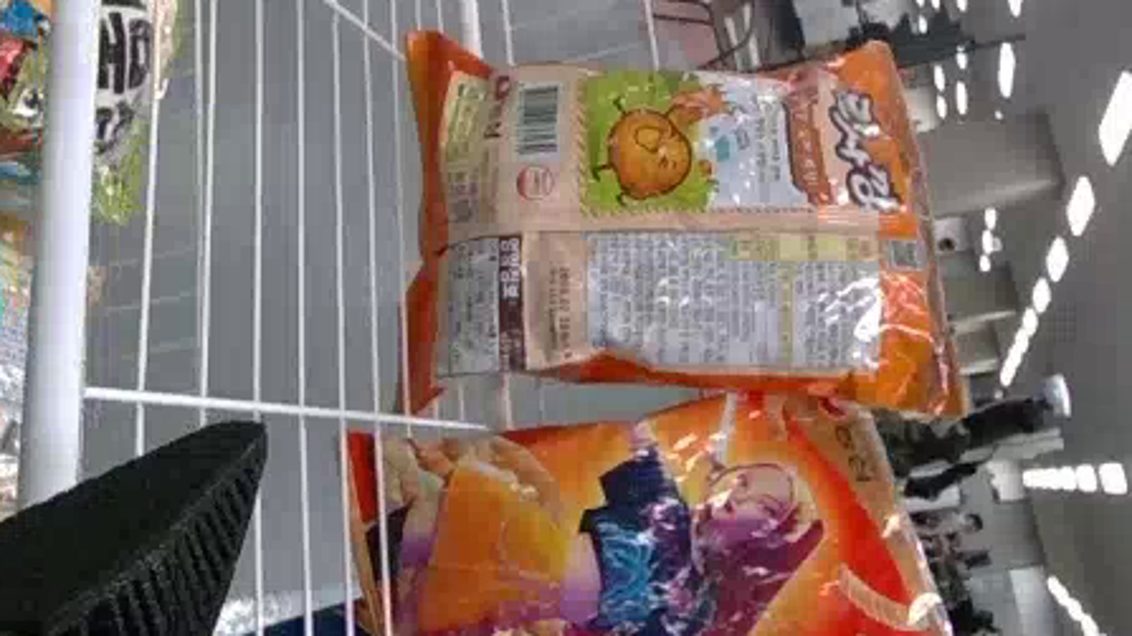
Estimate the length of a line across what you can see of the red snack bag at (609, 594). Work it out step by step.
True span ≈ 21.6 cm
Opposite edges: (365, 594), (935, 594)
Span in the image = 935 - 365 = 570 px
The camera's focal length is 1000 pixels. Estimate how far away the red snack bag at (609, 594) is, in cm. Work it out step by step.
Distance from the camera = focal length * true span / span in the image = 1000 * 21.6 / 570 = 37.9 cm
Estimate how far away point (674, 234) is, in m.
0.389
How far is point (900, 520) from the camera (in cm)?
40.1
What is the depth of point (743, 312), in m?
0.386
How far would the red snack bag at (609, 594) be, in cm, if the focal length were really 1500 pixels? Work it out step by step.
Distance from the camera = focal length * true span / span in the image = 1500 * 21.6 / 570 = 56.8 cm
